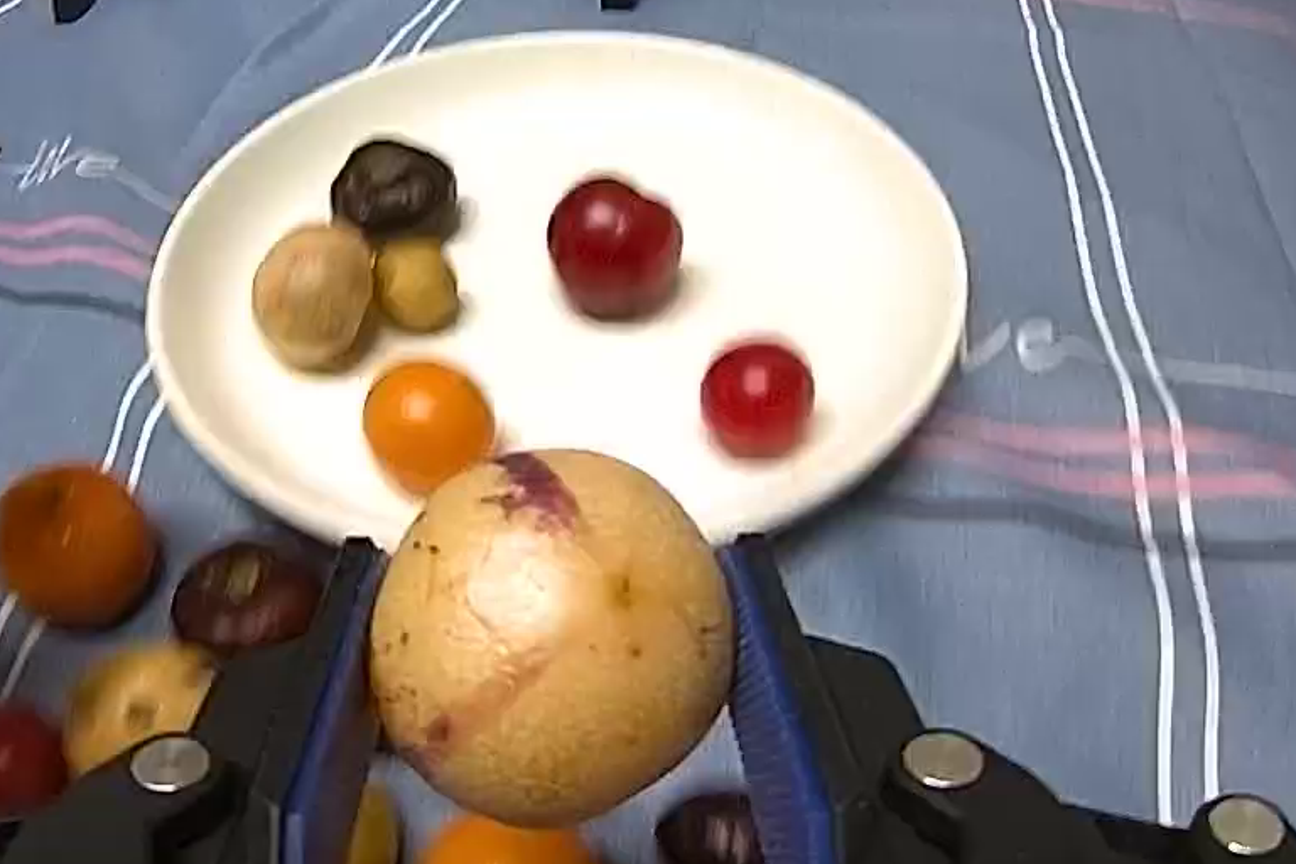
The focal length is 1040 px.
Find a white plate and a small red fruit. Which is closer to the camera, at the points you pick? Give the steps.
White plate: at (824, 242), depth ≈ 34.3 cm
Small red fruit: at (758, 394), depth ≈ 26.7 cm
Compare the depths: 26.7 < 34.3
Answer: small red fruit
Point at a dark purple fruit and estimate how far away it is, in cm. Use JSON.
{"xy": [711, 851], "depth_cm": 18.3}
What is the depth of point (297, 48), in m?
0.491
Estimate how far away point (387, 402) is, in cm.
26.4
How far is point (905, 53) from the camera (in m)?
0.448
